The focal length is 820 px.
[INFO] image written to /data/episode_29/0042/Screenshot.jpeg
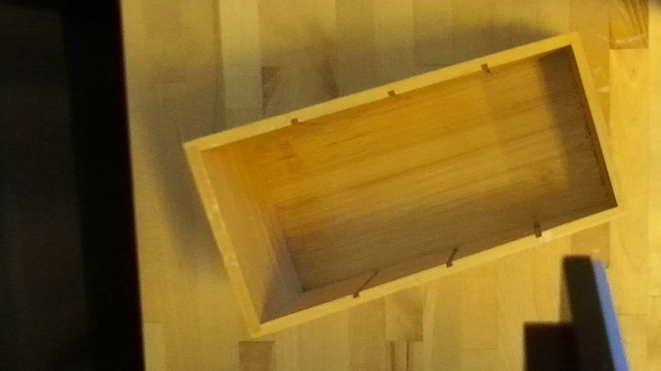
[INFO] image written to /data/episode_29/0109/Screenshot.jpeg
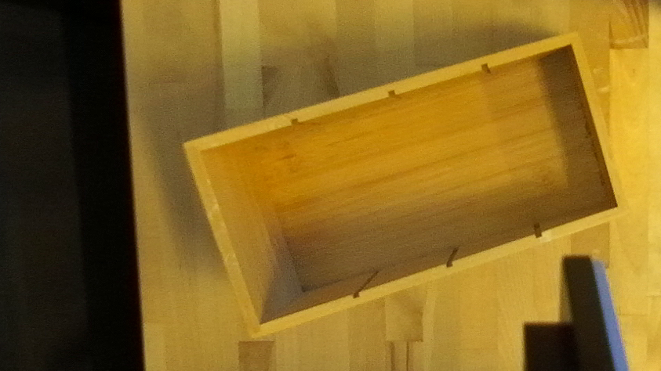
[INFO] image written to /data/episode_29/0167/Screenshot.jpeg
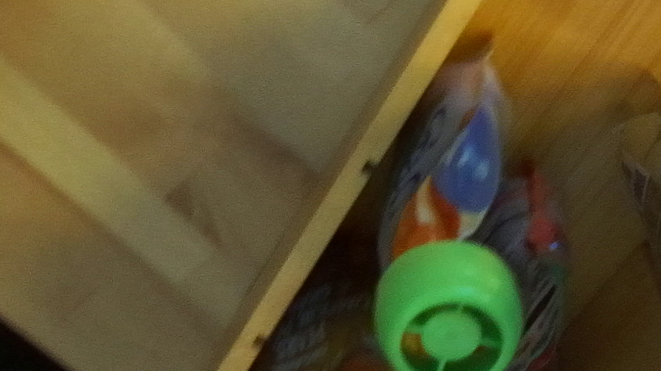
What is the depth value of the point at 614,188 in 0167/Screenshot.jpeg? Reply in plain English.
Estimated at 30.7 centimetres.

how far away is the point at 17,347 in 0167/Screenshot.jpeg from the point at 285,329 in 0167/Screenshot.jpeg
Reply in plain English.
My estimate is 34.9 centimetres.

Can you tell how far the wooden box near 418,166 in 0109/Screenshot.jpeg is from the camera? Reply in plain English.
60.1 centimetres or so.

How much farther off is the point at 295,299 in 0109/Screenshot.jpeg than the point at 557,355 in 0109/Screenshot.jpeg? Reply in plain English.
Just about 46.7 centimetres.

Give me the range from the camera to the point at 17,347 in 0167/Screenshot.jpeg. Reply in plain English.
The depth is 58.3 centimetres.

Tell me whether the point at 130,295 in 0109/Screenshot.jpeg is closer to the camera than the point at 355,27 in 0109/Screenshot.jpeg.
No.

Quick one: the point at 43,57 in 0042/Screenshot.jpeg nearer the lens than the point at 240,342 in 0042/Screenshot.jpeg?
No.

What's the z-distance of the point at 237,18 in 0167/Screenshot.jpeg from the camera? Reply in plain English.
About 31.9 centimetres from the camera.

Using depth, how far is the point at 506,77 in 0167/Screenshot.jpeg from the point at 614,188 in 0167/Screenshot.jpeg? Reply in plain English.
approx 6.1 centimetres

